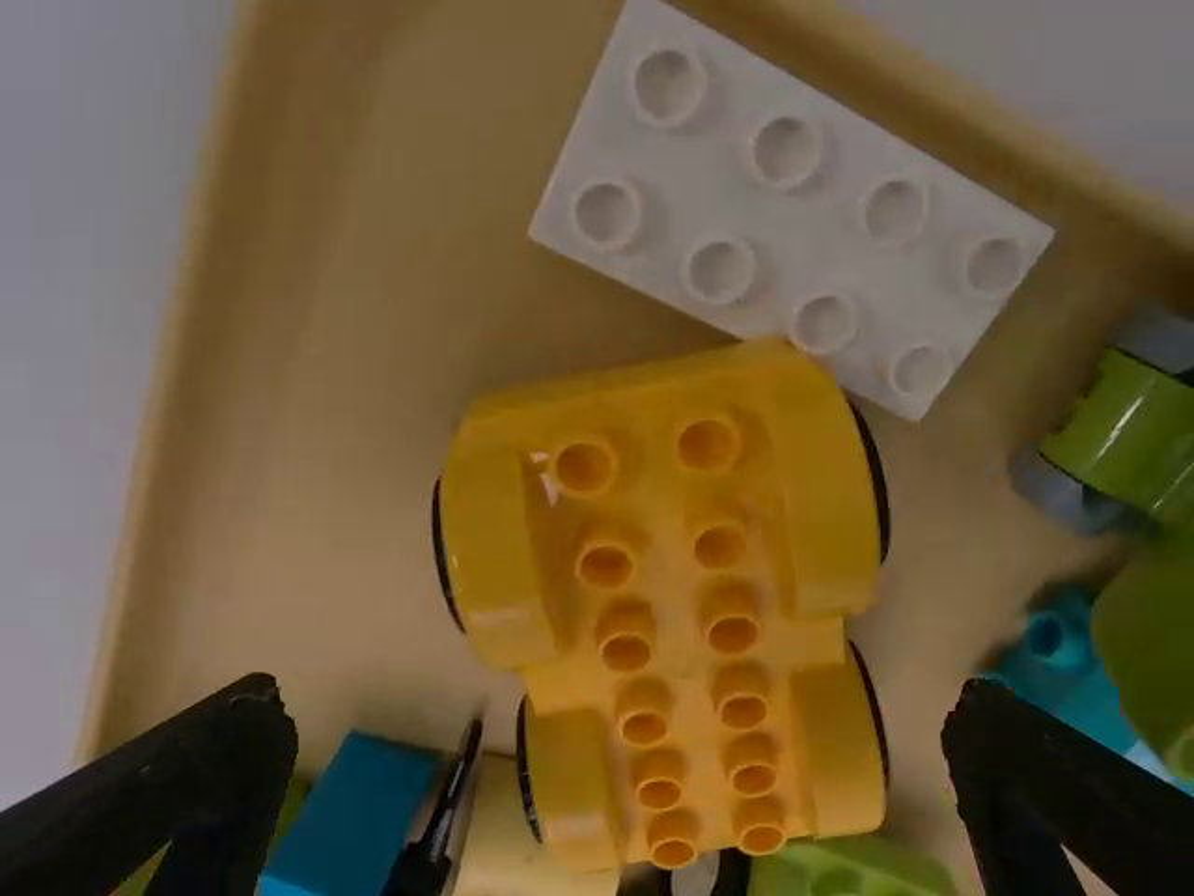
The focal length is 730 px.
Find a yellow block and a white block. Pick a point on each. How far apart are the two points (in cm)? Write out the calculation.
Yellow block: at (661, 527), depth ≈ 10.2 cm
White block: at (715, 185), depth ≈ 9.5 cm
Offset in the image plane ≈ 4.6 cm
Depth offset = 10.2 - 9.5 = 0.7 cm
Distance = √(offset in the image plane² + depth offset²) = √(4.6² + 0.7²) = 4.7 cm
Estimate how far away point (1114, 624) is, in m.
0.104
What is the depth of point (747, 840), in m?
0.130
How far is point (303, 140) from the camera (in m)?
0.098
